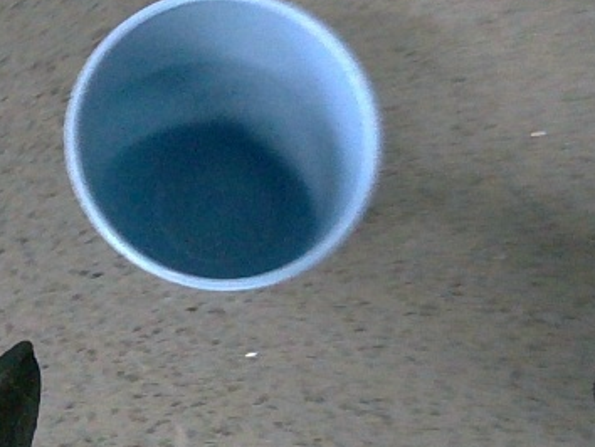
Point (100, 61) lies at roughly 6.5 inches from the camera.
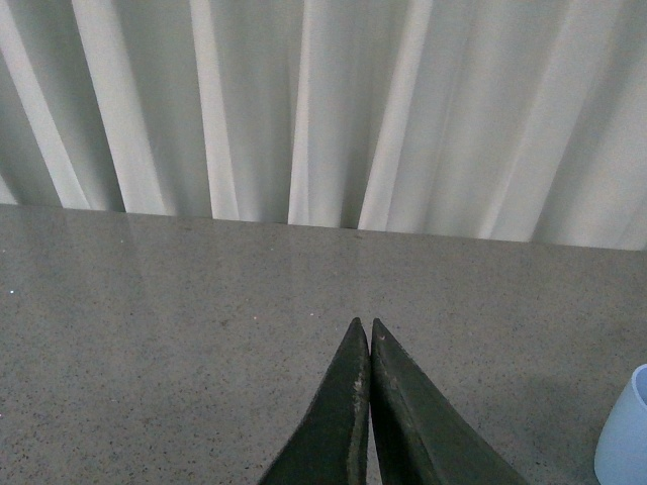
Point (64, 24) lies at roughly 22.0 inches from the camera.
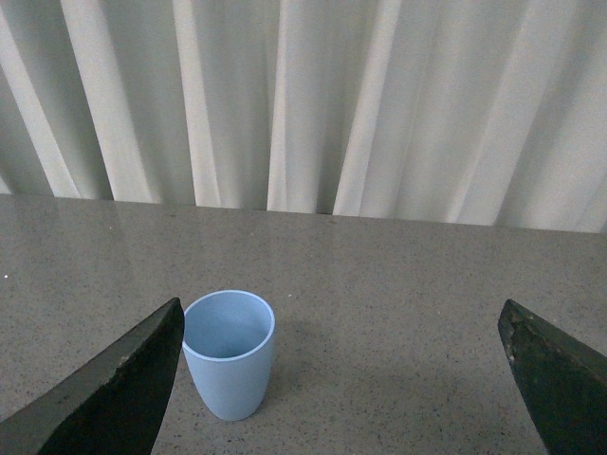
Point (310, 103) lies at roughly 21.7 inches from the camera.
